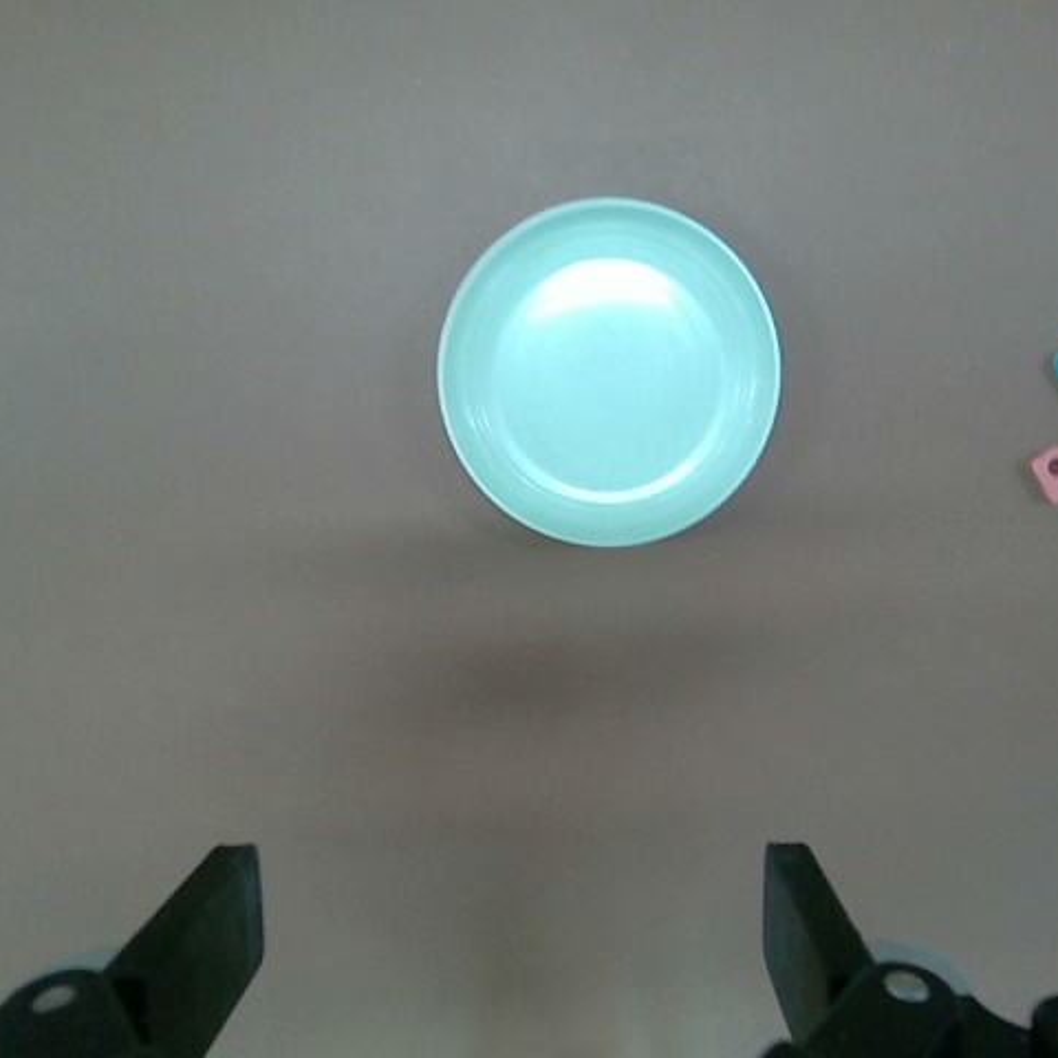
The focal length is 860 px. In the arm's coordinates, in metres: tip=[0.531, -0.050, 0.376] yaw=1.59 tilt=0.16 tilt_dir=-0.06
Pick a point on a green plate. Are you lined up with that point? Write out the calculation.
Green plate: at (609, 371)
Going straight down, the gripper lands at: (558, 492)
Offset right in the image ~ 0.031 m
Offset up in the image ~ 0.071 m
Image right, in the arm's axes = (cos(yaw), sin(yaw)) = (cos(1.59), sin(1.59)) = (-0.019, 1.000)
Image up, in the arm's axes = (-sin(yaw), cos(yaw)) = (-1.000, -0.019)
Move = offset right * image right + offset up * image up = 0.031 * (-0.019, 1.000) + 0.071 * (-1.000, -0.019) = (-0.072, 0.030) m
Target = tip + move = (0.531, -0.050) + (-0.072, 0.030) = (0.459, -0.020) m
Distance to move = sqrt((-0.072)**2 + 0.030**2) = 0.078 m
Lined up (within 0.02 m)? 0.078 >= 0.02, so no
